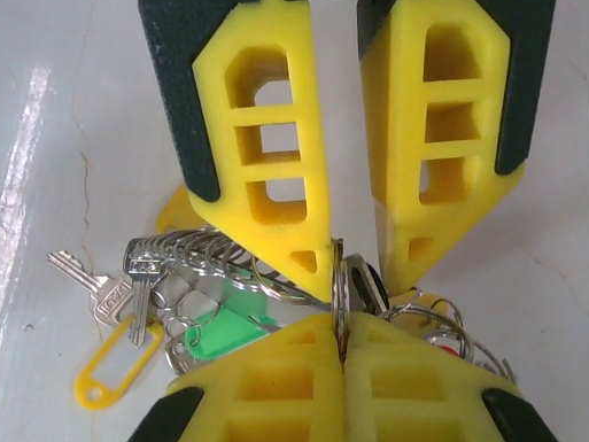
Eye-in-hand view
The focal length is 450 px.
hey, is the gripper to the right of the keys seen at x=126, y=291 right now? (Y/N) Y.
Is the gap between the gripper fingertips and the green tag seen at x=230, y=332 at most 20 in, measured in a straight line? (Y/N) Y.
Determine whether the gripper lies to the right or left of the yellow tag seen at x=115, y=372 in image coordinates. right
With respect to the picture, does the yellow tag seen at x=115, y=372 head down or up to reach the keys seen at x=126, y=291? up
